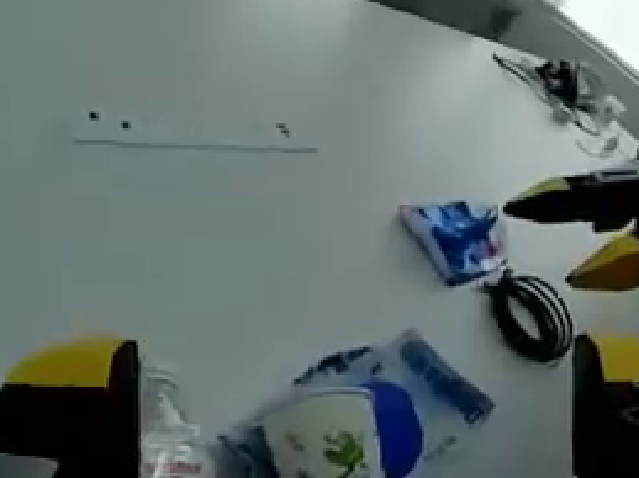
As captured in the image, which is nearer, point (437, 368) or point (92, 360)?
point (92, 360)

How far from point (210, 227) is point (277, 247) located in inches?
2.43

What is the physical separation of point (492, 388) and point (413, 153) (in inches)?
14.90

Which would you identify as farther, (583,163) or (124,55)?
(583,163)

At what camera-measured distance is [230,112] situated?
583 mm

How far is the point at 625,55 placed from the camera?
2066 mm

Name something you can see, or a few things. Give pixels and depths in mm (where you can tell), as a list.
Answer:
- white power strip [188,136]: 513 mm
- blue tissue pack [457,240]: 565 mm
- black cable coil [531,314]
- blue-and-white wipes packet [420,392]: 400 mm
- paper cup [329,454]: 264 mm

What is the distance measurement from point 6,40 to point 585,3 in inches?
101.63

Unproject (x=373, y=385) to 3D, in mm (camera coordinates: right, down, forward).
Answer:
(39, 114, 387)

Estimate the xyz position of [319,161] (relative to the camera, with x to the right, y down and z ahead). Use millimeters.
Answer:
(0, -89, 595)

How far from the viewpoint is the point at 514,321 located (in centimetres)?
50.8

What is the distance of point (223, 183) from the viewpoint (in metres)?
0.489

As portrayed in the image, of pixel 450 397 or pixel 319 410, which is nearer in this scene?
pixel 319 410

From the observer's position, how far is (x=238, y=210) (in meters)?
0.473

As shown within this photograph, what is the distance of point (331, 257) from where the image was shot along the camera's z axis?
0.488 m

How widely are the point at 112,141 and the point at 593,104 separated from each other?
5.365 ft

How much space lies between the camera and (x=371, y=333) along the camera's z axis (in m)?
0.442

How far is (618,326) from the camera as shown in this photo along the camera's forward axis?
62.9 cm
